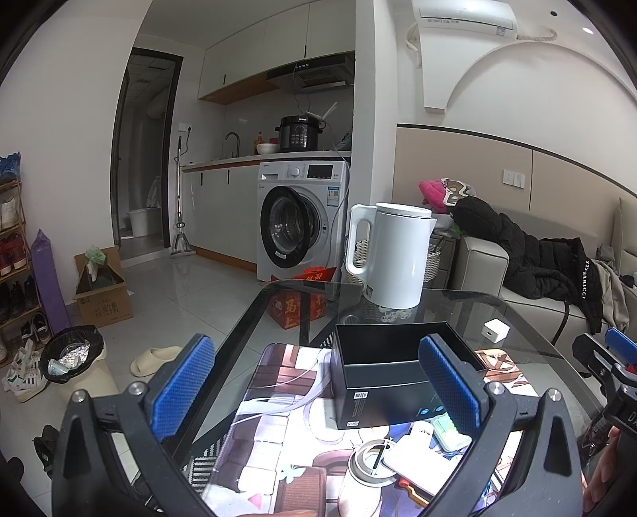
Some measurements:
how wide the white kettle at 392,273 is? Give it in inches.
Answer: 7.1
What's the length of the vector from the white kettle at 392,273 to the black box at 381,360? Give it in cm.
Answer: 22.4
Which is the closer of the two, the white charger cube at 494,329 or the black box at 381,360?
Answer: black box
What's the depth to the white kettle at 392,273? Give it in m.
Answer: 0.506
